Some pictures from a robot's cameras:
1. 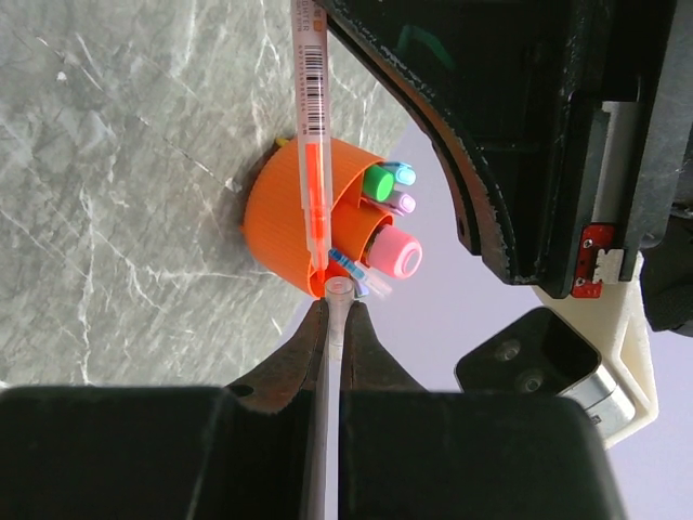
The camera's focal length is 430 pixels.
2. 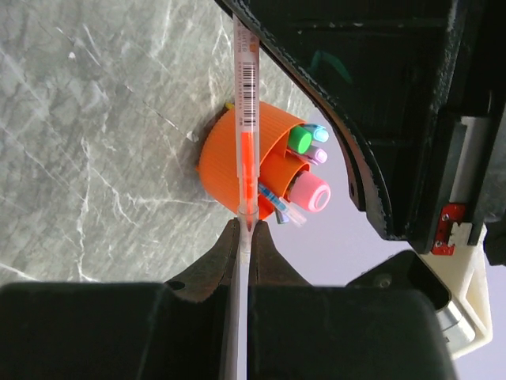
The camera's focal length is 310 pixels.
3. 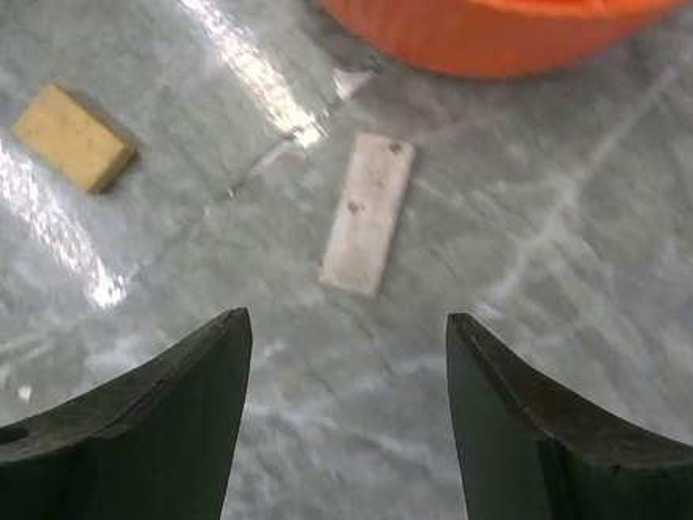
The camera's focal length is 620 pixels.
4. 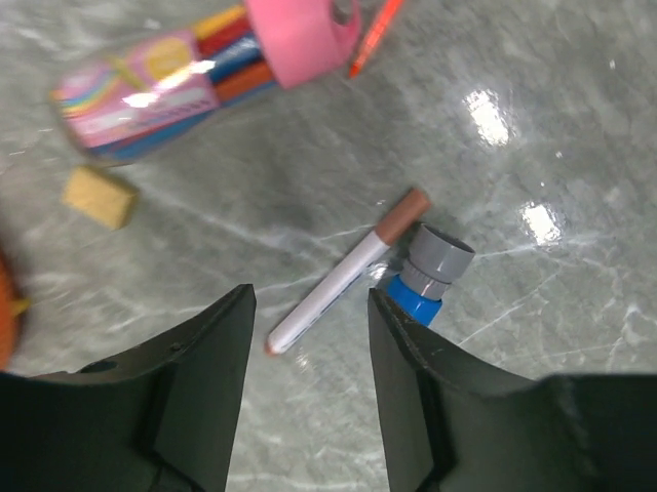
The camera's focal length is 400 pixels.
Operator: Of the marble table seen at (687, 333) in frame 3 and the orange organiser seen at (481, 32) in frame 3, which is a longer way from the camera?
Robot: marble table
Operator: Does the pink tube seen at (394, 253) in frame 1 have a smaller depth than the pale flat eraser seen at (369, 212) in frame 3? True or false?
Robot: false
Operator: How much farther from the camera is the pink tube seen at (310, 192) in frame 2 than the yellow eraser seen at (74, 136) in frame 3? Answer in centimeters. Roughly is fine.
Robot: 16
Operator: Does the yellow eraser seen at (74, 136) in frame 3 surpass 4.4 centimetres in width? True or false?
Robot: false
